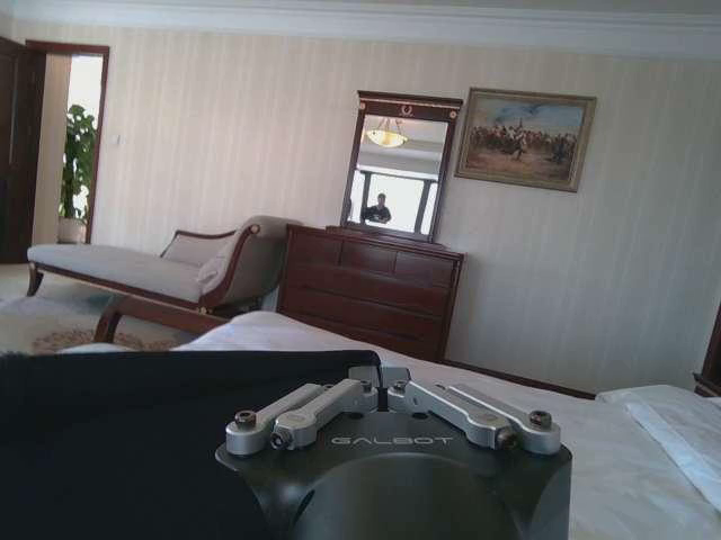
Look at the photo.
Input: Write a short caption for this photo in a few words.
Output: Bedroom seen from a robot gripper
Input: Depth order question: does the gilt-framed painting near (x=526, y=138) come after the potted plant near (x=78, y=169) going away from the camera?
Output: no
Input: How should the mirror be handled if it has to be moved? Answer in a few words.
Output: Hold the frame, avoid the glass
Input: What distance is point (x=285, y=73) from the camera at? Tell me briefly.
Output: In camera coordinates, point (x=285, y=73) has a depth of 341 cm.
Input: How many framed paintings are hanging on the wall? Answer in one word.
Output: One
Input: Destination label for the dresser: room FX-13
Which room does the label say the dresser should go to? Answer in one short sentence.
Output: The dresser should go to room FX-13.
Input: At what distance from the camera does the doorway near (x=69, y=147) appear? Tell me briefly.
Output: From the viewpoint of this photo, the doorway near (x=69, y=147) is 457 cm away.
